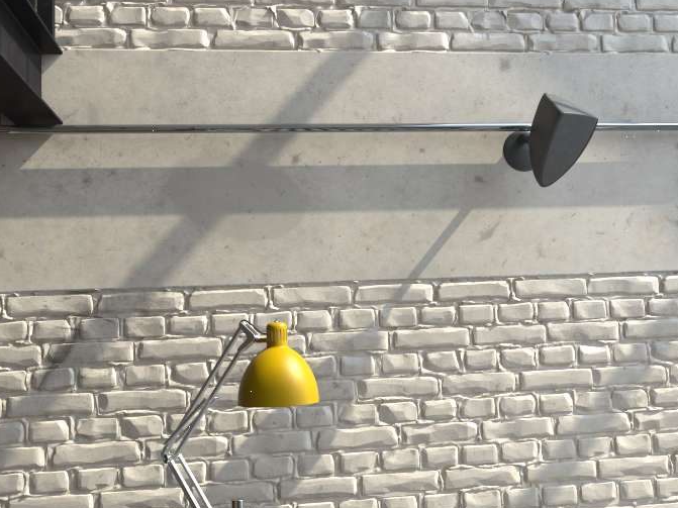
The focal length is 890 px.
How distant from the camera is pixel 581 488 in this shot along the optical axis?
9.82 feet

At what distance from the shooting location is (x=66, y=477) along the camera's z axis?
9.25ft

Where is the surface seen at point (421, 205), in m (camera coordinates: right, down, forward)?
(0.28, -0.16, 3.00)

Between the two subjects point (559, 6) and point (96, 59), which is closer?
point (96, 59)

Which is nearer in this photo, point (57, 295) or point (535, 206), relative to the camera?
point (57, 295)

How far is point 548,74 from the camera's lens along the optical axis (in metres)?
3.08

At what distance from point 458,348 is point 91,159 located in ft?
4.41

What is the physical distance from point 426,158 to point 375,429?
3.02ft

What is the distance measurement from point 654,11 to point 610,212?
0.76 m

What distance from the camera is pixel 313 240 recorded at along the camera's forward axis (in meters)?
2.95

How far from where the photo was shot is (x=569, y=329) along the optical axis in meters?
3.03

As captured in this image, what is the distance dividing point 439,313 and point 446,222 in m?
0.31

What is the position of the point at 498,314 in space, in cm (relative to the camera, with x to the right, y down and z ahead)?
(54, 20, 300)

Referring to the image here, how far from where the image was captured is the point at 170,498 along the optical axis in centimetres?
284

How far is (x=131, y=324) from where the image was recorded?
287cm

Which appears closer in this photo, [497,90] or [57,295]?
[57,295]

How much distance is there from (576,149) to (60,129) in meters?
1.64

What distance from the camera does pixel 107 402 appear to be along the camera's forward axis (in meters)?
2.84

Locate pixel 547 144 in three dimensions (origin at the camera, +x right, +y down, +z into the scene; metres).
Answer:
(0.65, -0.34, 2.76)

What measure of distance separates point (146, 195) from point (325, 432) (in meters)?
0.96

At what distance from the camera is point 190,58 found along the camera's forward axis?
2.95 metres
